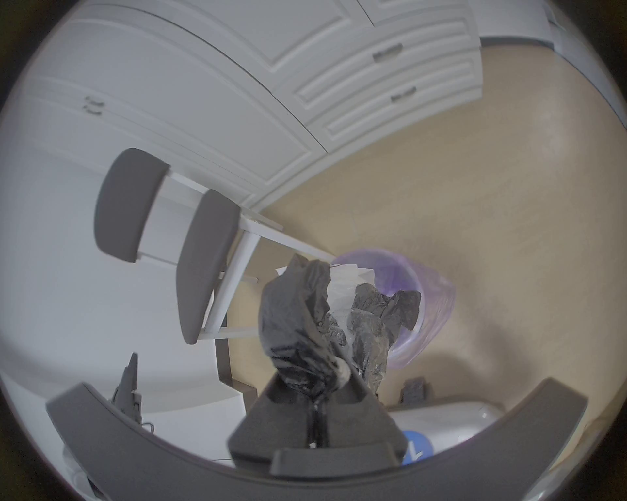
distance between pixel [179, 349] and pixel [413, 112] (mm) ... 1671
depth at pixel [202, 210] (mm) ... 471
more distant of pixel [413, 112] / pixel [210, 166] ... pixel [210, 166]
